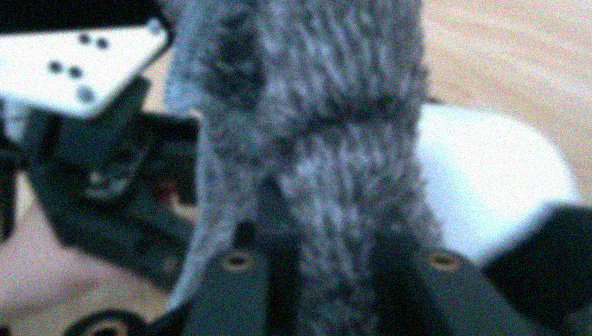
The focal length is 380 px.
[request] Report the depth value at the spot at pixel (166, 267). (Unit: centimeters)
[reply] 15.5 centimeters
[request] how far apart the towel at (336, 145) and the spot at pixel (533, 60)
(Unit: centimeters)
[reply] 27.2 centimeters
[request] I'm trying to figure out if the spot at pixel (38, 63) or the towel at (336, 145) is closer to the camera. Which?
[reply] the towel at (336, 145)
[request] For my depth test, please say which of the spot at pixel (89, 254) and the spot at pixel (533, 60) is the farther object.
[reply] the spot at pixel (533, 60)
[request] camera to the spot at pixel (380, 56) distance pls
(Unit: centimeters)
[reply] 7.5 centimeters
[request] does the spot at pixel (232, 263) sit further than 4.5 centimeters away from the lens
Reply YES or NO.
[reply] YES
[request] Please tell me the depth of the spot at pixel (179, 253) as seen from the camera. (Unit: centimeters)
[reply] 16.0 centimeters
